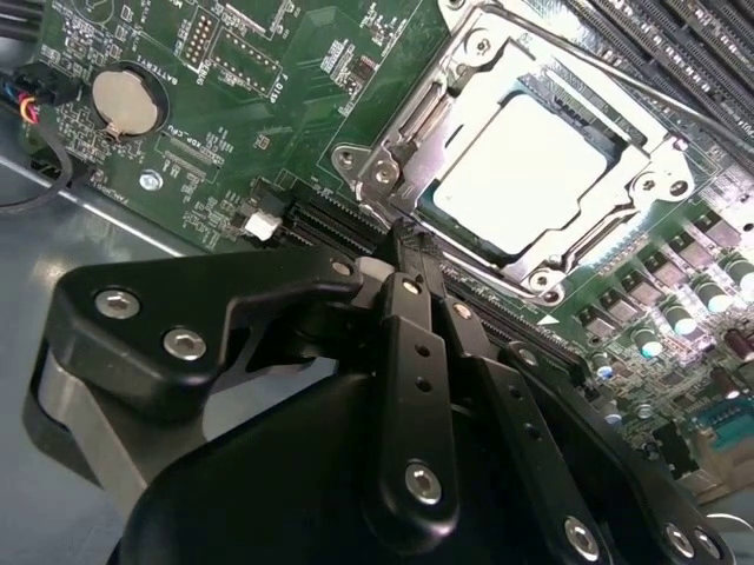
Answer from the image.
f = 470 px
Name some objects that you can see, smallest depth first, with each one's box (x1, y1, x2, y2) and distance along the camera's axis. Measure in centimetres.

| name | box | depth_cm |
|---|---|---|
| black cable connector | [11, 61, 81, 107] | 13.5 |
| green motherboard | [38, 0, 754, 447] | 14.3 |
| cylindrical capacitor | [725, 259, 754, 293] | 16.1 |
| cylindrical capacitor | [694, 281, 733, 313] | 16.5 |
| cylindrical capacitor | [662, 305, 697, 337] | 17.2 |
| cylindrical capacitor | [723, 330, 754, 361] | 17.8 |
| cylindrical capacitor | [631, 328, 663, 359] | 18.0 |
| cylindrical capacitor | [710, 367, 741, 400] | 18.9 |
| cylindrical capacitor | [591, 352, 614, 379] | 19.1 |
| cylindrical capacitor | [598, 400, 623, 426] | 20.6 |
| cylindrical capacitor | [636, 404, 654, 420] | 21.1 |

